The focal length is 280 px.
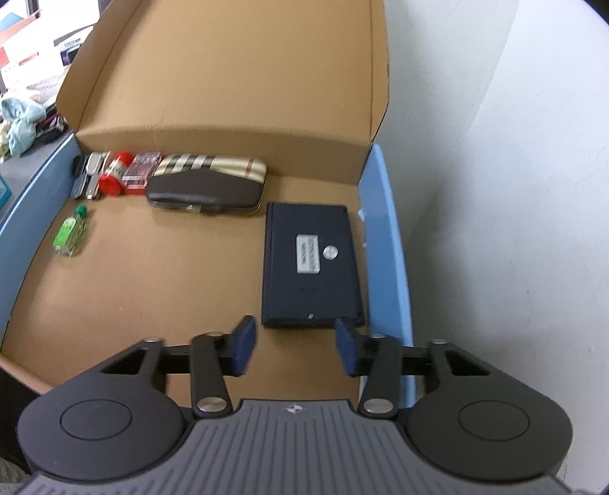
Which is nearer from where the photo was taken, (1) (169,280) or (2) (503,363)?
(1) (169,280)

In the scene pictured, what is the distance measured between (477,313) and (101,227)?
17.95 inches

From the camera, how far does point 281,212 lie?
0.747ft

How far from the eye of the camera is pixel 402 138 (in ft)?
1.353

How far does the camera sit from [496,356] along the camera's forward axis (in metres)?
0.263

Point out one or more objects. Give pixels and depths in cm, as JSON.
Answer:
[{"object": "open cardboard box", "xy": [152, 274], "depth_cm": 20.3}]

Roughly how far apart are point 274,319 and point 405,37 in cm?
38.1

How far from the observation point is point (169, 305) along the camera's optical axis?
0.191 meters

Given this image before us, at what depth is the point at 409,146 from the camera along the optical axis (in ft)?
1.381

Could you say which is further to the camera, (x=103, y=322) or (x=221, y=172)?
(x=221, y=172)

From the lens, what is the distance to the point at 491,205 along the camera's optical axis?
1.039 feet

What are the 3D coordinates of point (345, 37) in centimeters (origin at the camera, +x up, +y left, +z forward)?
(22.5, -5.4, 23.2)

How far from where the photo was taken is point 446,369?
7.0 cm

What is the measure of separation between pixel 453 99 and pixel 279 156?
302mm

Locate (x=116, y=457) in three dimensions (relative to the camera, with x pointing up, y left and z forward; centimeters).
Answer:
(-3.6, 3.1, 3.2)

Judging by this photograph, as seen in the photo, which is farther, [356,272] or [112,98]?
[112,98]

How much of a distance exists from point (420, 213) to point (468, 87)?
0.929 ft

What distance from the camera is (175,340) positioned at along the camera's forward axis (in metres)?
0.177
